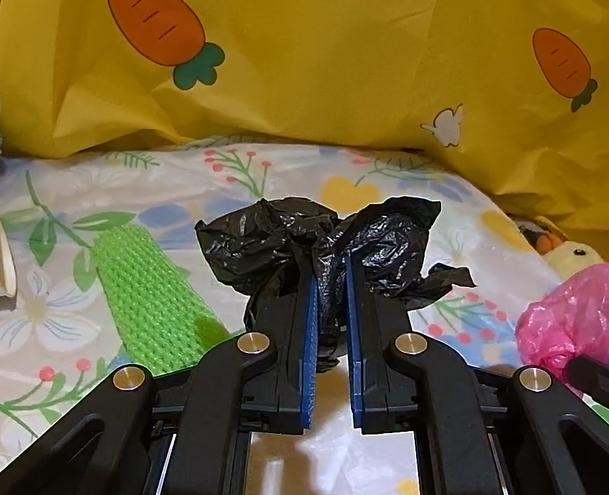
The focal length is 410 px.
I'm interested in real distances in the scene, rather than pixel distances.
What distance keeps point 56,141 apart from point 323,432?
345 mm

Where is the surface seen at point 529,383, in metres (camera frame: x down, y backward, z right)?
(0.028, -0.065, 0.042)

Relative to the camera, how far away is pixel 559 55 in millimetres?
445

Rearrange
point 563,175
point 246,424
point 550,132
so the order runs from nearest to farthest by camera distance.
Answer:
point 246,424 < point 550,132 < point 563,175

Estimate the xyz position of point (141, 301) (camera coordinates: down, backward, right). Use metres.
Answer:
(0.038, -0.241, -0.104)

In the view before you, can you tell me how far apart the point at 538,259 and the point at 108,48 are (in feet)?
1.69

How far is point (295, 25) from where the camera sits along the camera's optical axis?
358 millimetres

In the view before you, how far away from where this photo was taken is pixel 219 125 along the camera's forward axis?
0.45 m

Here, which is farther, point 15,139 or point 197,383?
point 15,139

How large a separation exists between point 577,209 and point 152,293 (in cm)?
69.7

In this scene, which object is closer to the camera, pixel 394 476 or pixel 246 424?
pixel 246 424

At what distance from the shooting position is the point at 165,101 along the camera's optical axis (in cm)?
43.0

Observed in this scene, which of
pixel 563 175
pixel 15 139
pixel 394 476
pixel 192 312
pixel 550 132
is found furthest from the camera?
pixel 563 175

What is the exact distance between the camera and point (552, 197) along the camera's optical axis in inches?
23.33

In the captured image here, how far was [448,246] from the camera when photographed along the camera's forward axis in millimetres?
369

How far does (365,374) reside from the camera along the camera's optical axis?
0.245 feet

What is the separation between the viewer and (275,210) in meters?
0.15

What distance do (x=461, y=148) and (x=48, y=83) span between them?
1.535 ft

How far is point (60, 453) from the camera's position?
0.174ft

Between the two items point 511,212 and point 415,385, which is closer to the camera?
point 415,385

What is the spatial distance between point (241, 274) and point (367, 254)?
0.04 metres

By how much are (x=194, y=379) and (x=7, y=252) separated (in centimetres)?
29.1

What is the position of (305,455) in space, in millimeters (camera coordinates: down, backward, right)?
(119, -206, -1)
